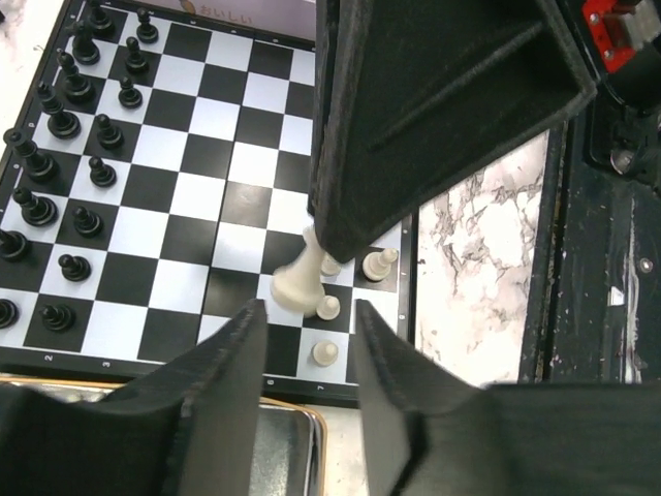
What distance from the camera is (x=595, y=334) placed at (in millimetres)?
350

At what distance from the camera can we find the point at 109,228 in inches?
11.15

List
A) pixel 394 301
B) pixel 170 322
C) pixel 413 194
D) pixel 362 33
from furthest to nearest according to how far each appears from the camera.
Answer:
1. pixel 394 301
2. pixel 170 322
3. pixel 413 194
4. pixel 362 33

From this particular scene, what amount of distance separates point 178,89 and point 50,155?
0.098 meters

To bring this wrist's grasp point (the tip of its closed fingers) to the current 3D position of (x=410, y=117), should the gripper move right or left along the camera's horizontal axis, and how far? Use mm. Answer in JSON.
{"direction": "right", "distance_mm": 27}

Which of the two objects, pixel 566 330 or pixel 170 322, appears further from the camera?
pixel 566 330

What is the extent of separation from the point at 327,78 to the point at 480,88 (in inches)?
1.59

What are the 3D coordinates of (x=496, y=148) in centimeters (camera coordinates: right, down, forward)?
(4.3, -2.6, 11.7)

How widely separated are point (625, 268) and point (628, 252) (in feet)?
0.051

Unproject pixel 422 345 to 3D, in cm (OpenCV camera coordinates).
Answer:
(6.6, 7.0, 31.8)

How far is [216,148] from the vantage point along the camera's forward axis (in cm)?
31.6

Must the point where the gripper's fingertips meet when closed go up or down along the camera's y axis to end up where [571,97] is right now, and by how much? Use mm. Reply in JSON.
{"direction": "up", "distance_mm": 57}

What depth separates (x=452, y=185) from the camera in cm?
12.4

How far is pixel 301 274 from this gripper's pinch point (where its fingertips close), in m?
0.012

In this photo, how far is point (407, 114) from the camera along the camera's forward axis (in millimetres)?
115

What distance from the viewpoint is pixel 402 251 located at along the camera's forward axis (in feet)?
1.049

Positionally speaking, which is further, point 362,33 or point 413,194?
point 413,194

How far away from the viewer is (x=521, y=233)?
1.201ft

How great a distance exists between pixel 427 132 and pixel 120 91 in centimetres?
26.8

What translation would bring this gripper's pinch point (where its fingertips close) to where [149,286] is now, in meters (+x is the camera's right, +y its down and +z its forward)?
(-0.106, 0.003, 0.128)

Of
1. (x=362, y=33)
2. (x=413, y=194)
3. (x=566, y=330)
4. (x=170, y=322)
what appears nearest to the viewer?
(x=362, y=33)

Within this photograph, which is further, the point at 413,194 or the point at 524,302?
the point at 524,302

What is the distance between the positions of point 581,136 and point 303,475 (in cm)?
37.5

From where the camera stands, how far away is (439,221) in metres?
0.354

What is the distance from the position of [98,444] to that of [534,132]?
0.370 feet

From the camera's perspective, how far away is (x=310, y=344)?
28.6 centimetres

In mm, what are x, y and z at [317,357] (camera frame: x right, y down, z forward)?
(-8, 68, 281)
